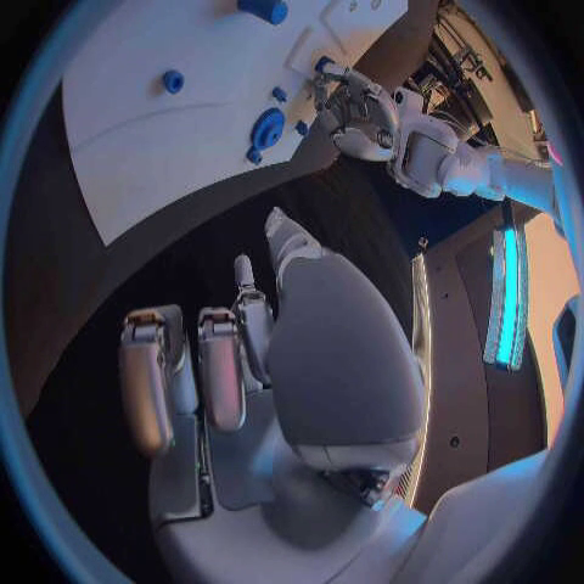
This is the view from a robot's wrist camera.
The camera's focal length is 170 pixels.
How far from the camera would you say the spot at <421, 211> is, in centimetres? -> Around 178.3 centimetres
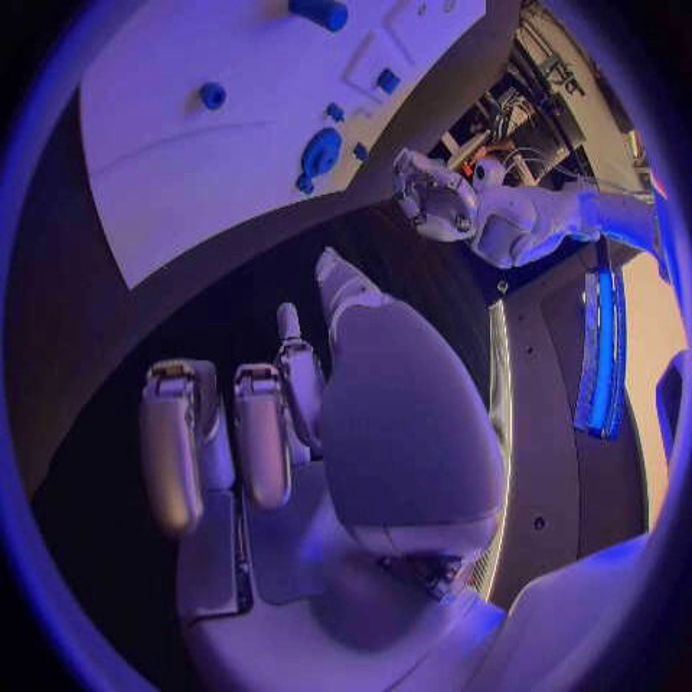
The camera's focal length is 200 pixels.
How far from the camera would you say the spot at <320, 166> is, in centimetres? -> Around 20.9 centimetres
